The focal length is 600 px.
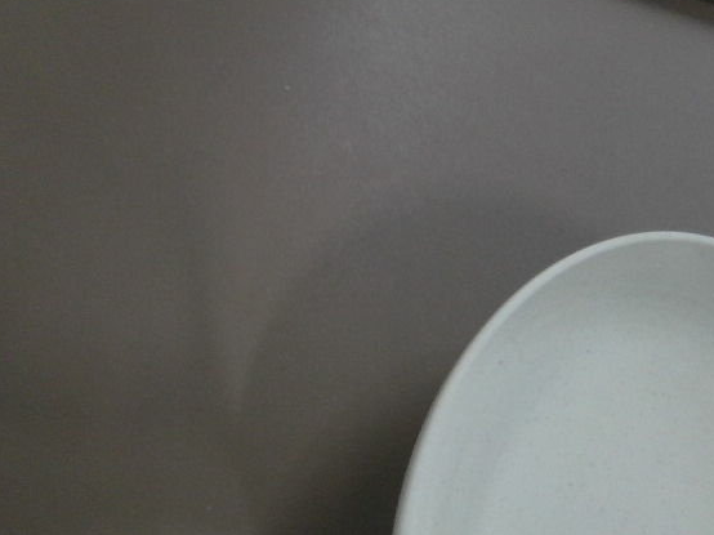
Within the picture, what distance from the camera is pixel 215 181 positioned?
0.200 metres

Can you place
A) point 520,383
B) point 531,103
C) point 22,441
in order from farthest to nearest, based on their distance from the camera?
point 531,103 → point 520,383 → point 22,441

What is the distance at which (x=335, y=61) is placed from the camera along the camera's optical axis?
0.738 feet

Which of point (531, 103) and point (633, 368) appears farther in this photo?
point (531, 103)

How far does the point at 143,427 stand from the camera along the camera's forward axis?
0.581ft

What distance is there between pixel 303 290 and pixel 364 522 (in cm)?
7.8

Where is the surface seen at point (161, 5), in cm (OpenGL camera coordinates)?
(-6.7, 9.0, -20.7)

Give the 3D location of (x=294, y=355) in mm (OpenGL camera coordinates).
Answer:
(-21, -29, -196)

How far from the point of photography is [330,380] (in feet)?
0.651

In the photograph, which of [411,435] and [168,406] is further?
[411,435]

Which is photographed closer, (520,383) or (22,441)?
(22,441)

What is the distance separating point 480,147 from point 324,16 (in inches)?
3.05

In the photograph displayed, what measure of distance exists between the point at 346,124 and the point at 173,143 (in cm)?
6.2

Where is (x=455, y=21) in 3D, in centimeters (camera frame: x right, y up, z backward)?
(4.0, 10.0, -24.7)

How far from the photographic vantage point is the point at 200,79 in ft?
0.676

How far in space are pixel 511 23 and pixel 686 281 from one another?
12.9cm

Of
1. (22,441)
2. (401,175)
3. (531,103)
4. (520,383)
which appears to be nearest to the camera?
(22,441)

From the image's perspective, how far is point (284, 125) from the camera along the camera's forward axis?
212mm

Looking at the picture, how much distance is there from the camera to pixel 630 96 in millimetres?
271

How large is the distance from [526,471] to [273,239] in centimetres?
11.1

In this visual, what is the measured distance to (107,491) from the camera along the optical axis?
0.170 meters

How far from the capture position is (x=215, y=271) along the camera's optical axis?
19.4cm
